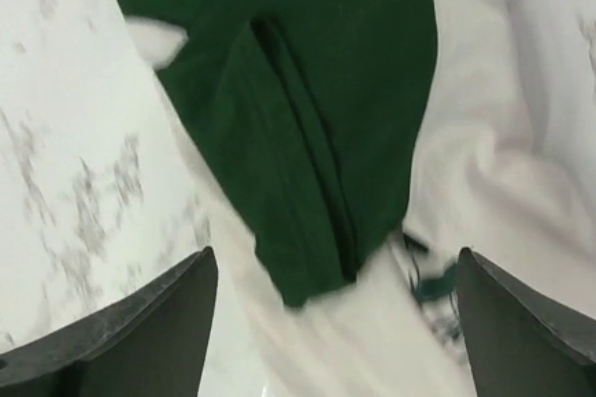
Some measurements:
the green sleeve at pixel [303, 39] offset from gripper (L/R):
Left 2 cm
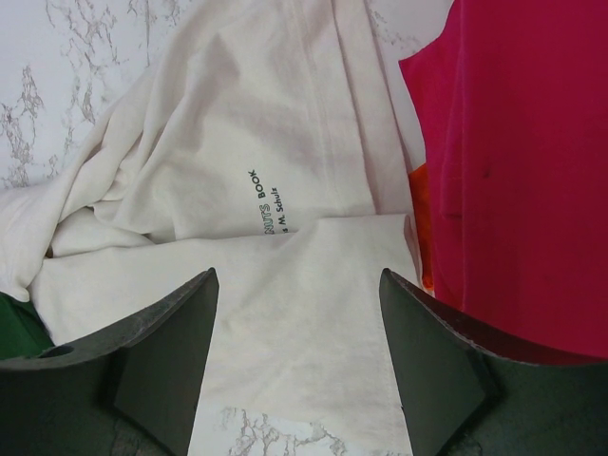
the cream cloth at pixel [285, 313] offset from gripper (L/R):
Left 1 cm
